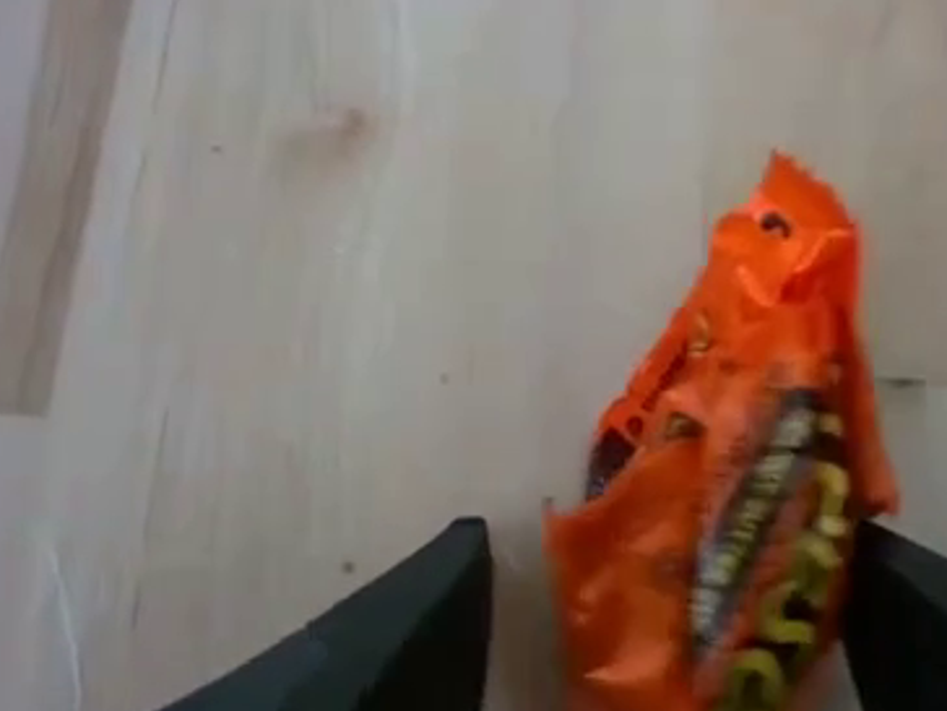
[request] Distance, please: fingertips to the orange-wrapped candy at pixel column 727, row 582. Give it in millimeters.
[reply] 24 millimeters.
